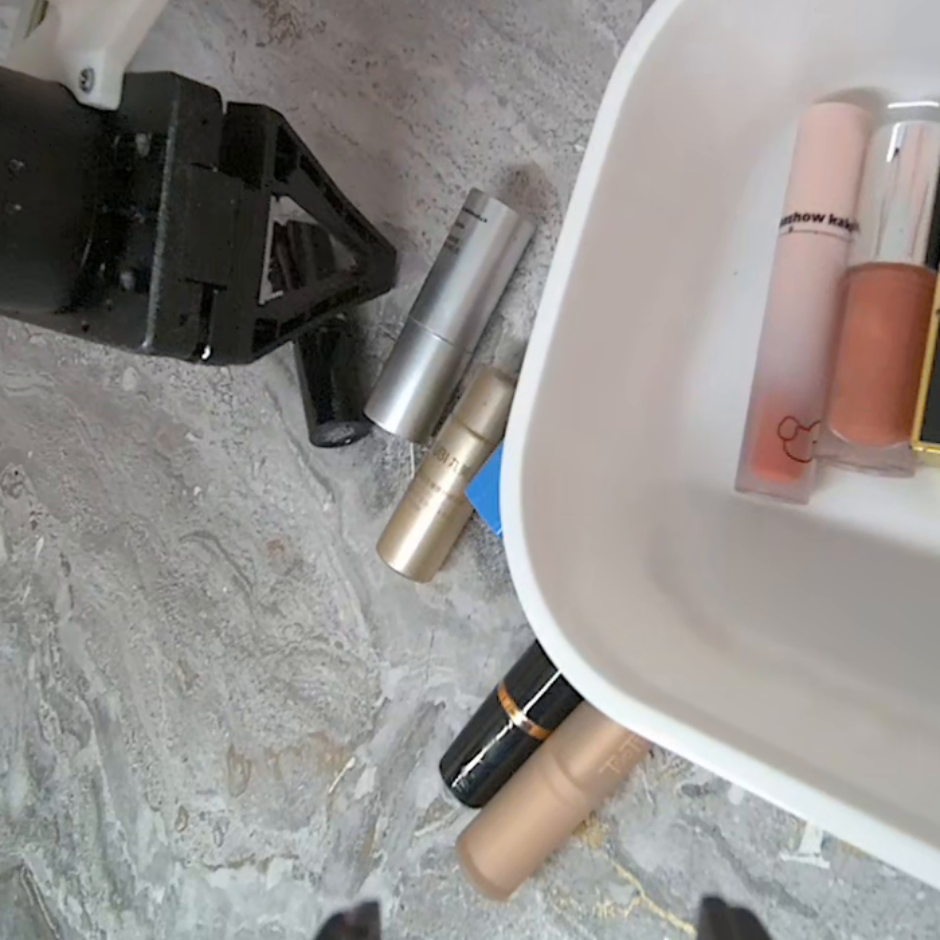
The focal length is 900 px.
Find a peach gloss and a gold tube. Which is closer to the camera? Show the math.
Peach gloss: at (890, 309), depth ≈ 20.2 cm
Gold tube: at (446, 480), depth ≈ 27.0 cm
Compare the depths: 20.2 < 27.0
Closer: peach gloss
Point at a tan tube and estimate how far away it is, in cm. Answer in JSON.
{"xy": [545, 796], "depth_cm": 23.6}
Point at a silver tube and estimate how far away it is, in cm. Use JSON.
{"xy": [453, 309], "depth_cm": 27.5}
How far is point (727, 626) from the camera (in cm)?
22.6
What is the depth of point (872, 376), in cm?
20.3
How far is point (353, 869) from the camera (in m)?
0.289
